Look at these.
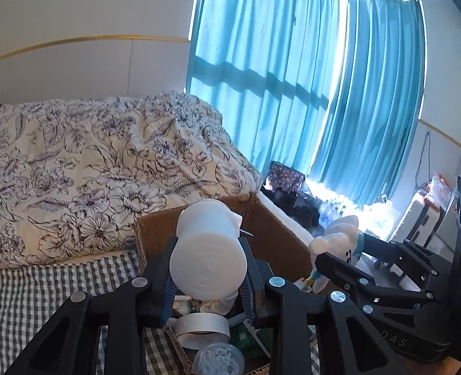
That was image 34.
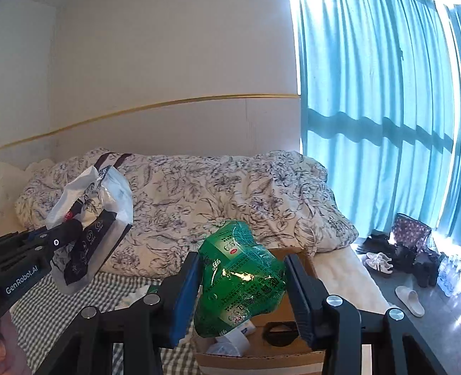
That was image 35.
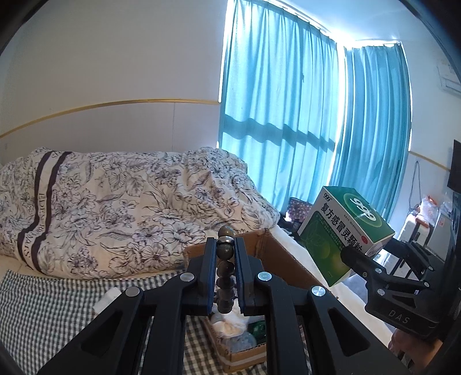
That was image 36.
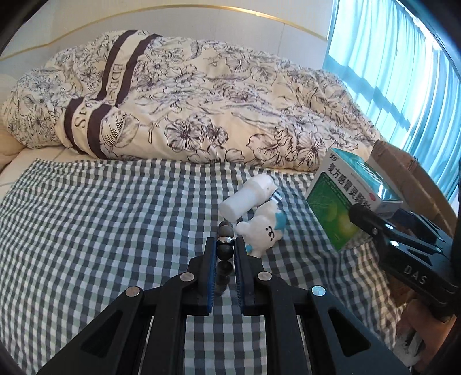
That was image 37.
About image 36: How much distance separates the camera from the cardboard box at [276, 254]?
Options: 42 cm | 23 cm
42 cm
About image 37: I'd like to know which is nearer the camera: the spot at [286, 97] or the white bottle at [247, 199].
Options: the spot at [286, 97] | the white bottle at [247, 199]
the white bottle at [247, 199]
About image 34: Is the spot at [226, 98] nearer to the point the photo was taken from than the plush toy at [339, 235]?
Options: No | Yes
No
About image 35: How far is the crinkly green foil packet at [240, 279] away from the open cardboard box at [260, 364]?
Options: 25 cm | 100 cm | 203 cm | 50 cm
25 cm
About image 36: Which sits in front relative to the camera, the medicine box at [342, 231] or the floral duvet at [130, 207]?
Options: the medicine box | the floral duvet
the medicine box
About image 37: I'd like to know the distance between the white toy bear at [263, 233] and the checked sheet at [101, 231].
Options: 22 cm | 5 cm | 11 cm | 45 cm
22 cm
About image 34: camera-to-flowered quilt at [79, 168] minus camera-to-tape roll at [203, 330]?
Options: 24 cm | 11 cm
24 cm
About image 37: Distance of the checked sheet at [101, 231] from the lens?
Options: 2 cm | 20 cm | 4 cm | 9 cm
20 cm
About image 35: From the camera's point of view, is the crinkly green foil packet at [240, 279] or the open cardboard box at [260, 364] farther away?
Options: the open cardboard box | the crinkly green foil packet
the open cardboard box
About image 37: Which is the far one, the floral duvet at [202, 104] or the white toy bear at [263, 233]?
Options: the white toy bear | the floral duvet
the floral duvet
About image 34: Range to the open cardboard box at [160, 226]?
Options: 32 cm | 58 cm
32 cm
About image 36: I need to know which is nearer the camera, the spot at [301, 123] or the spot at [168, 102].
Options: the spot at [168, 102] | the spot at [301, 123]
the spot at [168, 102]
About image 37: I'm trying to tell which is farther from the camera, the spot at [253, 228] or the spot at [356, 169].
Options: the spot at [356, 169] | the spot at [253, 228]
the spot at [253, 228]
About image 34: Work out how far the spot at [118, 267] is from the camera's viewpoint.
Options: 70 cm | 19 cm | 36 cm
36 cm
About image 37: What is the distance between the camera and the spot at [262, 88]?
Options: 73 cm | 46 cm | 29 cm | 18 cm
46 cm
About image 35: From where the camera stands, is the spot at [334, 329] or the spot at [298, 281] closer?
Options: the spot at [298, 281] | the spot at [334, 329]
the spot at [334, 329]
